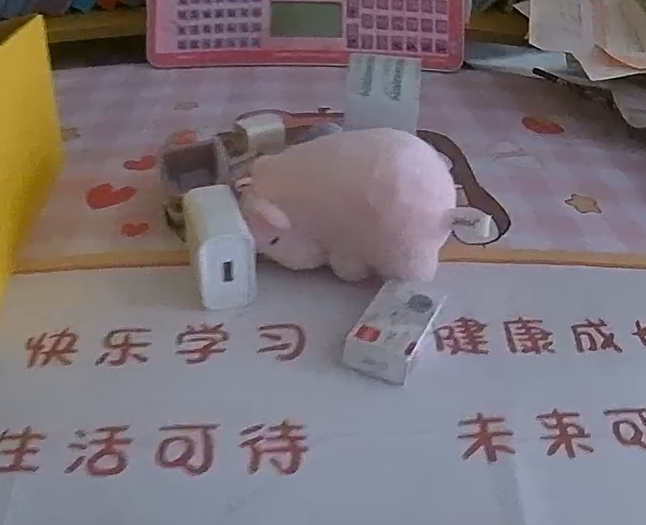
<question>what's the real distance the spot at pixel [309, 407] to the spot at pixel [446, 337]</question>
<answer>Approx. 8.2 cm</answer>
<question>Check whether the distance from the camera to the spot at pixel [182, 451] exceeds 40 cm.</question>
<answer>No</answer>
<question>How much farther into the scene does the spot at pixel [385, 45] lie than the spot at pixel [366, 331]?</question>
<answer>Approx. 35.1 cm</answer>
